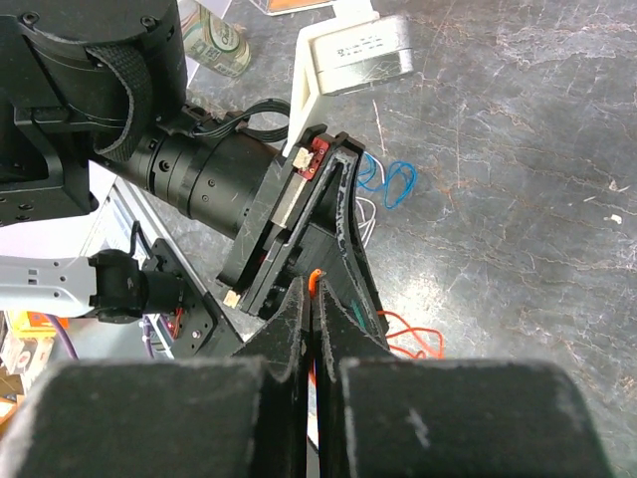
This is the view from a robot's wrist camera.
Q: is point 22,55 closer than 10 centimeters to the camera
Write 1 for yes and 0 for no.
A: 0
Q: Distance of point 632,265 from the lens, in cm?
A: 28.2 centimeters
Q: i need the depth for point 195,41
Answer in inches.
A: 19.5 inches
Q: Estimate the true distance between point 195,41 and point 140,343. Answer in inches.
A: 18.4 inches
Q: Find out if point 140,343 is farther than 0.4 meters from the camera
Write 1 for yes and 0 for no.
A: 1
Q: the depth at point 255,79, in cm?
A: 55.1 centimeters
